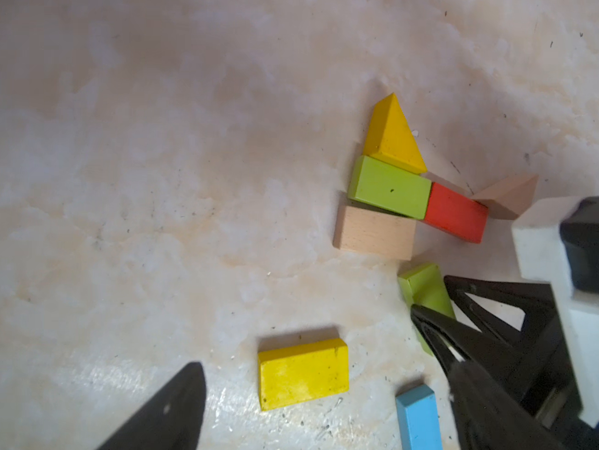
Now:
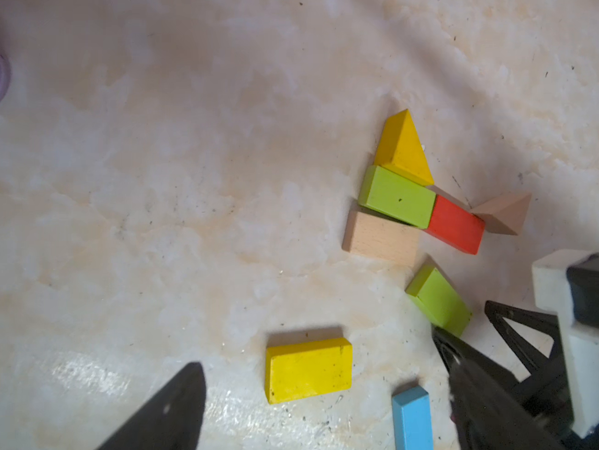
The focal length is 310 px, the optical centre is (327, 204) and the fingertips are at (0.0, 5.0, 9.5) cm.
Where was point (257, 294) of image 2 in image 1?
[245, 298]
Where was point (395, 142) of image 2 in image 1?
[382, 130]
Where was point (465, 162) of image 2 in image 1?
[464, 145]
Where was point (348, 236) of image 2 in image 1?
[338, 232]
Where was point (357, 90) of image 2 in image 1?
[341, 77]
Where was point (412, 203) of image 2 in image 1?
[406, 193]
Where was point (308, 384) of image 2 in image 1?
[302, 389]
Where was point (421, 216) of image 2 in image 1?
[416, 206]
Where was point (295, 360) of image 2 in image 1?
[287, 364]
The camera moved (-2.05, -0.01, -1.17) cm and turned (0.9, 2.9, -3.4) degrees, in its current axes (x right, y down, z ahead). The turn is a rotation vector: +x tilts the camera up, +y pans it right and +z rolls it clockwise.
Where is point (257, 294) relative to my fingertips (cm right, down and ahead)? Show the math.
Match in image 1: (245, 298)
Lens distortion: small
With the camera's turn undone = (245, 298) rotated by (-0.9, -2.9, 3.4) degrees = (222, 299)
Disparity in x = 222 − 257 = -35 px
Pixels from centre = 222 − 327 = -105 px
Depth = (focal length × move right − pixels from centre × move ahead) / disparity = (310 × (-2.05) − (-105) × (-1.17)) / (-35) = (-635.5 − 122.85) / (-35) = -758.35 / (-35) = 21.7 cm
Right of the camera ≈ -4.9 cm
Down from the camera ≈ 5.9 cm
From the fingertips = (right, down, depth) − fingertips = (-4.9, 5.9, 21.7) − (0.0, 5.0, 9.5) = (-4.9, 0.9, 12.2) cm
If I closed now, would that point be between the fingertips? no
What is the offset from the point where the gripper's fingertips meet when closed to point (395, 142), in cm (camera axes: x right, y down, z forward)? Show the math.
Match in image 1: (382, 130)
Lens distortion: small
With the camera's turn undone = (382, 130) rotated by (-0.9, -2.9, 3.4) degrees = (370, 139)
Disparity in x = 370 − 395 = -25 px
Pixels from centre = 370 − 327 = 43 px
Depth = (focal length × move right − pixels from centre × move ahead) / disparity = (310 × (-2.05) − 43 × (-1.17)) / (-25) = (-635.5 − (-50.31)) / (-25) = -585.19 / (-25) = 23.4 cm
Right of the camera ≈ 5.2 cm
Down from the camera ≈ -4.4 cm
From the fingertips = (right, down, depth) − fingertips = (5.2, -4.4, 23.4) − (0.0, 5.0, 9.5) = (5.2, -9.4, 13.9) cm
If I closed now, would that point be between the fingertips? no
